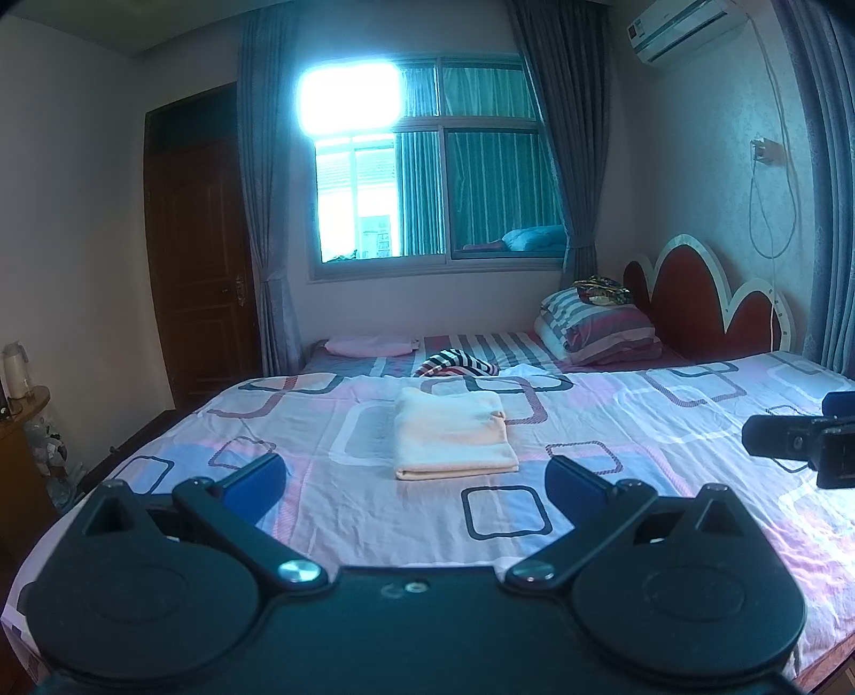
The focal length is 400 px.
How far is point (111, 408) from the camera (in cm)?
200.4
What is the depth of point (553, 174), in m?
2.113
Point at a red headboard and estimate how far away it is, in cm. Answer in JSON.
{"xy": [695, 305], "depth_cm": 156.0}
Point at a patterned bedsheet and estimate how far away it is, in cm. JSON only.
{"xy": [650, 459], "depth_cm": 54.7}
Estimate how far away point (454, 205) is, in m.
2.339
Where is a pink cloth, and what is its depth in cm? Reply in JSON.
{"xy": [369, 346], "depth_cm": 217.5}
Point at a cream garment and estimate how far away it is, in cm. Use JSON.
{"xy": [452, 436], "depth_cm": 63.4}
